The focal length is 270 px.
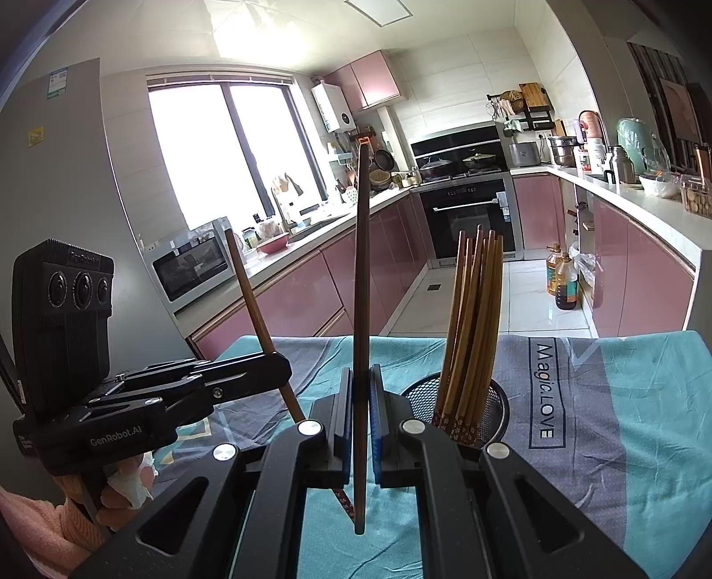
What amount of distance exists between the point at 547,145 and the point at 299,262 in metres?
2.268

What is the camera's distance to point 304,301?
3.672 feet

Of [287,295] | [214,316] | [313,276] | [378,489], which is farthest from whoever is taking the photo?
[313,276]

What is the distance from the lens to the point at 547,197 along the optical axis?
1611 millimetres

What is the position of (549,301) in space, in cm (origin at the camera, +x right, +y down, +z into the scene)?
(121.9, -4.2, 143.0)

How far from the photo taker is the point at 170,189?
3.444 feet

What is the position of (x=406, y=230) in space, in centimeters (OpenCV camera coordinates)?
(38.6, -60.8, 207.4)

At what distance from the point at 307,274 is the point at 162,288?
597 mm

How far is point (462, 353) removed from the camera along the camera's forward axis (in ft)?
0.613

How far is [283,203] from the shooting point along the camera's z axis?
66.64 inches

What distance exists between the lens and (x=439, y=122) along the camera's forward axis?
210.8 centimetres

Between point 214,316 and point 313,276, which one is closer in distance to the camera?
point 214,316

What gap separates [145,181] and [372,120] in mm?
2276

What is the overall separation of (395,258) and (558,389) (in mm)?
1755

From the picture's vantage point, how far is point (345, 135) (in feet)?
7.454

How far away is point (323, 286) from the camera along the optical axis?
122.2 cm

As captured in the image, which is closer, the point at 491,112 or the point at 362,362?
the point at 362,362
